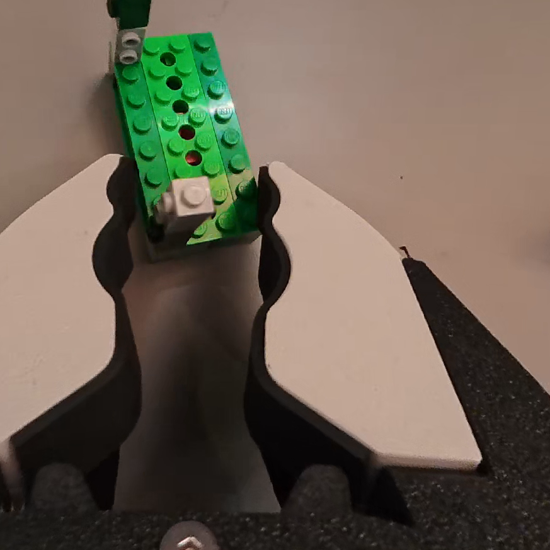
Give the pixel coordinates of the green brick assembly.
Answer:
(189,135)

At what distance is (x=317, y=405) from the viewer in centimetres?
7.2

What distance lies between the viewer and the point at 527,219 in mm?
191

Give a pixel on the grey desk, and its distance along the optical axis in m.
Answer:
(441, 57), 0.194 m

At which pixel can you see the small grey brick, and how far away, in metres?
(189, 204), 0.101 metres

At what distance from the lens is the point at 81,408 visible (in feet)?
0.220

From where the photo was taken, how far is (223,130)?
0.463ft

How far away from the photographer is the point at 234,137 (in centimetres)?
14.0

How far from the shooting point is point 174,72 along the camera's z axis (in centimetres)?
13.8

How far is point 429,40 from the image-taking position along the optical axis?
19.4 centimetres

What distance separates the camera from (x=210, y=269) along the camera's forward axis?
15.0cm
